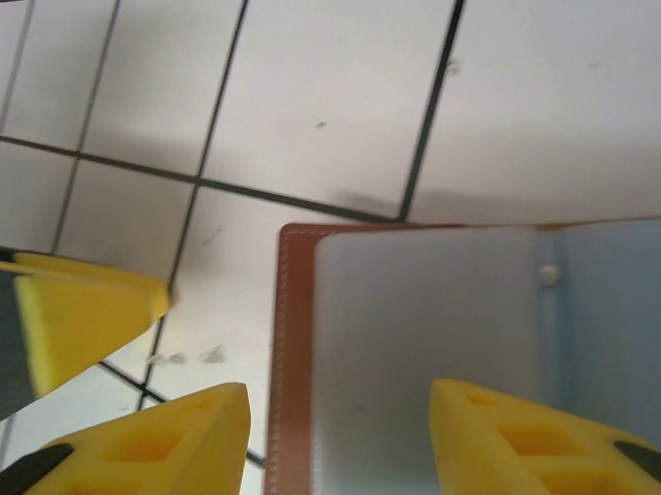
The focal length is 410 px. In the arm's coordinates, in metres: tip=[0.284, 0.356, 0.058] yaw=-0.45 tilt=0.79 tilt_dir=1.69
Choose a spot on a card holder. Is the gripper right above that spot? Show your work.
Card holder: at (281, 361)
Where the gripper would land: (406, 377)
Gap right in the picture ≈ -0.026 m
Gap up in the picture ≈ 0.008 m
Picture right, in the arm's axes = (cos(yaw), sin(yaw)) = (cos(-0.45), sin(-0.45)) = (0.900, -0.435)
Picture up, in the arm's axes = (-sin(yaw), cos(yaw)) = (0.435, 0.900)
Move = gap right × picture right + gap up × picture up = -0.026 × (0.900, -0.435) + 0.008 × (0.435, 0.900) = (-0.020, 0.019) m
Target = tip + move = (0.284, 0.356) + (-0.020, 0.019) = (0.264, 0.375) m
Length of the move = √((-0.020)² + 0.019²) = 0.028 m
Lined up (within 0.02 m)? 0.028 ≥ 0.02, so no
